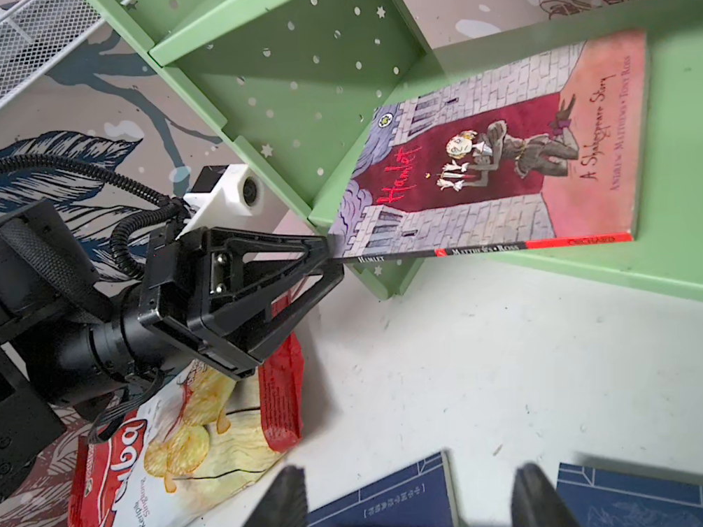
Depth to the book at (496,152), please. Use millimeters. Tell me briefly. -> Approximately 249 millimetres.
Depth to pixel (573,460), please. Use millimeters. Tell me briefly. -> Approximately 274 millimetres.
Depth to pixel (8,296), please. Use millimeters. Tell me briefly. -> Approximately 291 millimetres.
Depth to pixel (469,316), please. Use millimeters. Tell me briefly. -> Approximately 384 millimetres.
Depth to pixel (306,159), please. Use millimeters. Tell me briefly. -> Approximately 380 millimetres.
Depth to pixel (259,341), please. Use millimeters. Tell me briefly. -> Approximately 316 millimetres.
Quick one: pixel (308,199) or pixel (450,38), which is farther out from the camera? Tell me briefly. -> Pixel (450,38) is further away.
